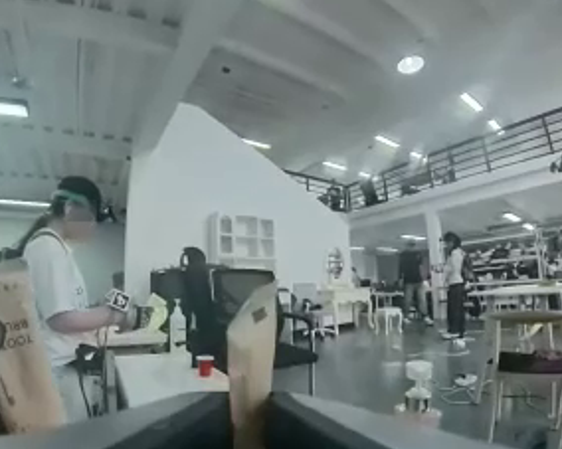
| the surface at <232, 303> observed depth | 192 cm |
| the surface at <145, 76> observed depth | 224 cm |
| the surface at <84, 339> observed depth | 91 cm |
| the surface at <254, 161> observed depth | 454 cm |
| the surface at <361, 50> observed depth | 579 cm |
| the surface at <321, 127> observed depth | 791 cm |
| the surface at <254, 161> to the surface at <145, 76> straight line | 243 cm |
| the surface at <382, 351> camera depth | 330 cm |
